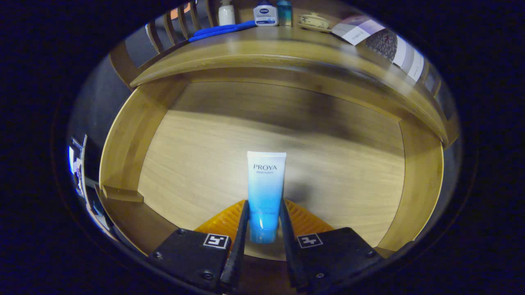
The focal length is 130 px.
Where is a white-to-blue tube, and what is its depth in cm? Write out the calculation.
Pixel: (265, 192)
Edges: (247, 197), (282, 197)
Size in the image = 282 - 247 = 35 px
Physical size ~ 3.5 cm
Depth = focal length * physical size / size in the image = 130 * 3.5 / 35 = 13.0 cm
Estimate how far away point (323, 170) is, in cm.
15.7
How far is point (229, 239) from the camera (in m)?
0.060
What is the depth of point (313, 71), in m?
0.071
